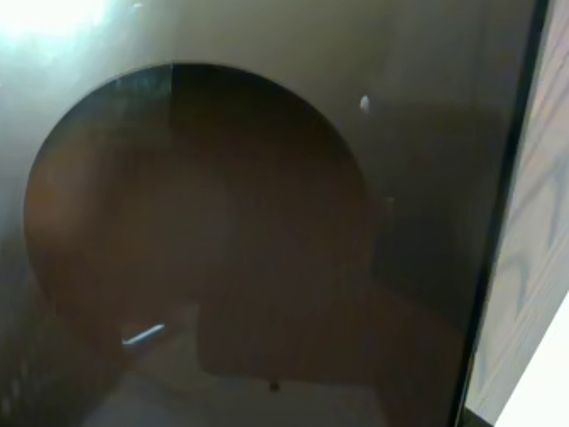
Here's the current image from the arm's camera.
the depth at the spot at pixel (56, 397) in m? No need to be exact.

Roughly 0.08 meters.

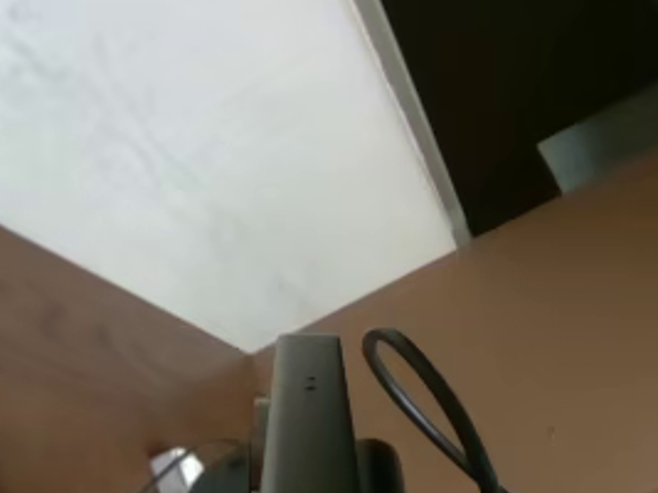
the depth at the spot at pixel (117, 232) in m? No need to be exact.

Roughly 0.79 meters.

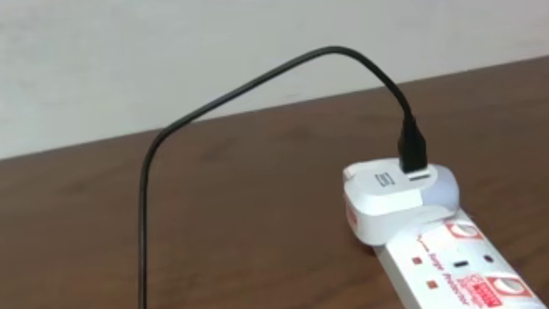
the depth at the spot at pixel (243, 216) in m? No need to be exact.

Roughly 0.43 meters.

